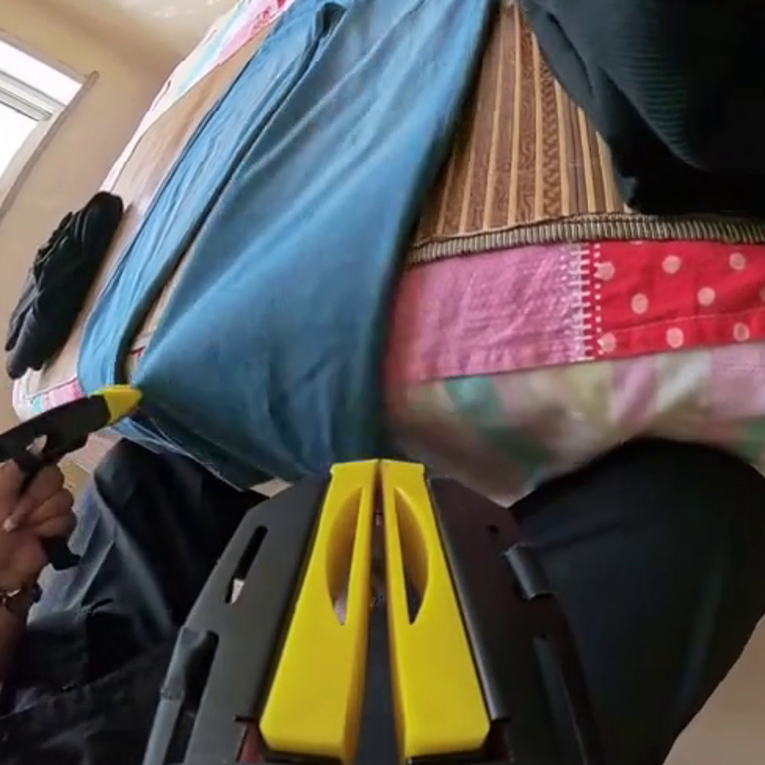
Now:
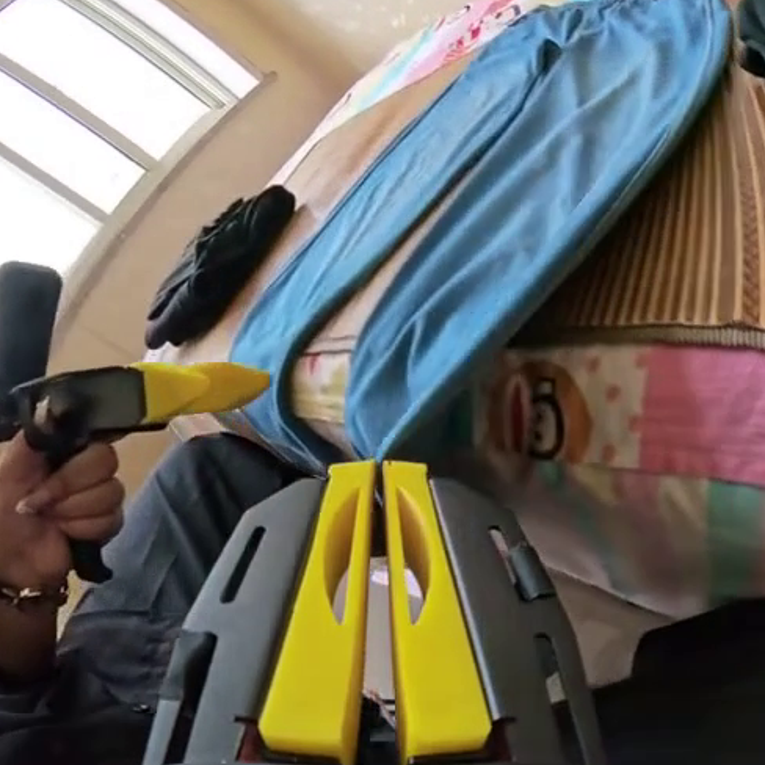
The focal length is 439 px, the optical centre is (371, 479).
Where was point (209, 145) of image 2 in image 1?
[41, 159]
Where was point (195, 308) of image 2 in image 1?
[45, 329]
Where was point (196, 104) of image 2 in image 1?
[24, 121]
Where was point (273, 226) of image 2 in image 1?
[104, 232]
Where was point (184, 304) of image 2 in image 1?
[33, 329]
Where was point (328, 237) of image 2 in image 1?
[146, 234]
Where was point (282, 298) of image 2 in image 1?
[114, 302]
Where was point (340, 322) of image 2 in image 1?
[156, 314]
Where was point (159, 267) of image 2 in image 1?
[9, 296]
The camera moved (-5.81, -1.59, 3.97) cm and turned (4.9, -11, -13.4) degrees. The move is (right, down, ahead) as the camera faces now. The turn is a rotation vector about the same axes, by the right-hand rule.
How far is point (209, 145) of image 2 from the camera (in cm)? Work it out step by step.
In image 1: (41, 159)
Lens distortion: too large to triangulate
Estimated depth ≈ 114.7 cm
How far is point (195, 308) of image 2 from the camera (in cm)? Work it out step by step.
In image 1: (45, 329)
Lens distortion: too large to triangulate
Estimated depth ≈ 58.9 cm
